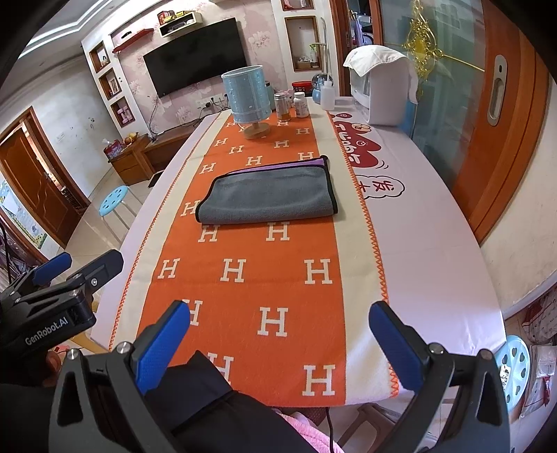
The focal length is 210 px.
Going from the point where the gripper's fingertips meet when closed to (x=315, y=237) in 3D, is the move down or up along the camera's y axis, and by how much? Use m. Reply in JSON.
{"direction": "up", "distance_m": 0.040}

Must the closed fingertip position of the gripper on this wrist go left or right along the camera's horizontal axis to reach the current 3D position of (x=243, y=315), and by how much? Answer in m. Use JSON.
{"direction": "left", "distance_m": 0.058}

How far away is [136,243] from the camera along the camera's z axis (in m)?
0.46

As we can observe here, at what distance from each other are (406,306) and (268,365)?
22.6cm

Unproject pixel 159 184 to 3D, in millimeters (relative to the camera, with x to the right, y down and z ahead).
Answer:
(-402, -183, 615)

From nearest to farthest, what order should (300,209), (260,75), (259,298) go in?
(259,298)
(300,209)
(260,75)

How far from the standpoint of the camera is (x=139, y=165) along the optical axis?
6.676 ft

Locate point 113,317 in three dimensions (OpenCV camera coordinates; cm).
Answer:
(-36.7, 17.1, 34.0)

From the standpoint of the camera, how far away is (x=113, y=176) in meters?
2.68

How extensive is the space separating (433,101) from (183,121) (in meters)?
2.54

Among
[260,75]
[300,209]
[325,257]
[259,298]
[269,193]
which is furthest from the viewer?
[260,75]

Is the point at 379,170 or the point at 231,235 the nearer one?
the point at 231,235

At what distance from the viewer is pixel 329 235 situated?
0.39 meters

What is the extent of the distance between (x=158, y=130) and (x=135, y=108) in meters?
0.48

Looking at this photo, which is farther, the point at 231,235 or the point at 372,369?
the point at 231,235

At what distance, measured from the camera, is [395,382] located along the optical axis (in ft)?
0.71

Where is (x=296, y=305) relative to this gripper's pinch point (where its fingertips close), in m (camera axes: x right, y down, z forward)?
(0.025, 0.063, 0.186)

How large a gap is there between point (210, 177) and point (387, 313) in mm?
582

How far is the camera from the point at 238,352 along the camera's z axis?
283 millimetres

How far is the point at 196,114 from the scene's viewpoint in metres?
2.05

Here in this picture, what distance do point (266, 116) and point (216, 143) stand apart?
220mm

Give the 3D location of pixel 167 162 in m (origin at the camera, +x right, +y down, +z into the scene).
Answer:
(-1.335, -0.923, 2.169)

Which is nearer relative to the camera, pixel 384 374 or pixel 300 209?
pixel 384 374

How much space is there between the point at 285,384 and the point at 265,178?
43.0 cm

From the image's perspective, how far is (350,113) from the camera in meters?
0.72

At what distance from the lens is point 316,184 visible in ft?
1.48

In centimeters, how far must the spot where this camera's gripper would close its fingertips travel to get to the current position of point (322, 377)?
19.7
